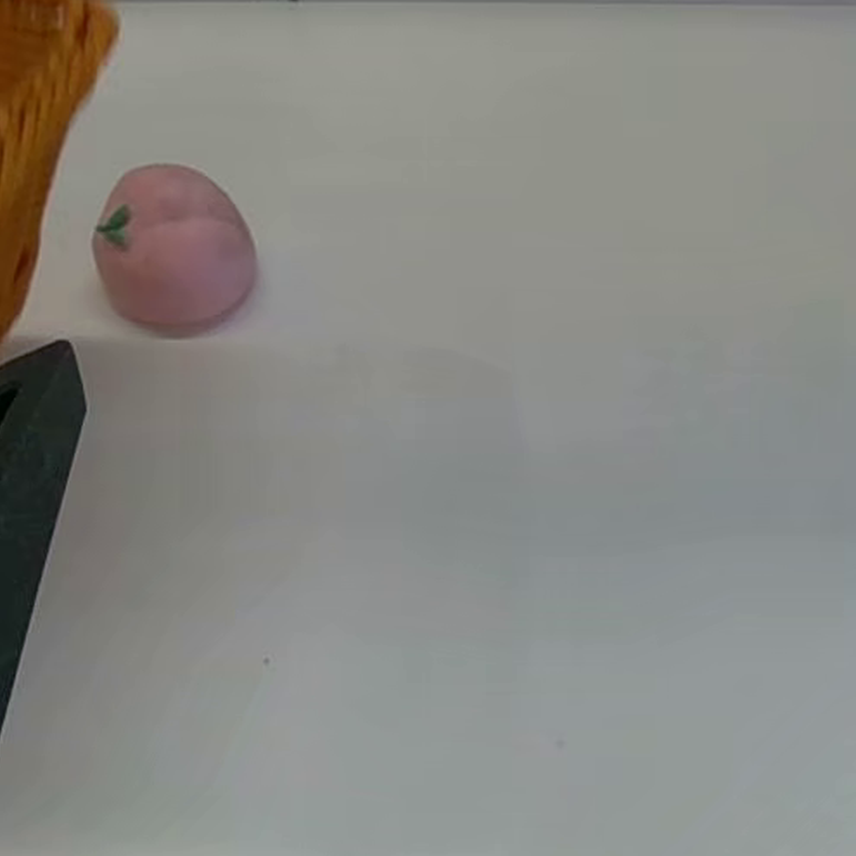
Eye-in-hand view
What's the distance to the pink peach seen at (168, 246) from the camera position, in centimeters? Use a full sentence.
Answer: The pink peach seen at (168, 246) is at a depth of 40 cm.
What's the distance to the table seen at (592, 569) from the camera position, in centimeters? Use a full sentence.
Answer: The table seen at (592, 569) is at a depth of 33 cm.
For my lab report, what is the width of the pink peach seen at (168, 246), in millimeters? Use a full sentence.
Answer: The physical width of the pink peach seen at (168, 246) comes out to 60 mm.
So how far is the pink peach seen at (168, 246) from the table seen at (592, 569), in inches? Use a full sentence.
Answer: Between the pink peach seen at (168, 246) and the table seen at (592, 569), the distance is 8 in.
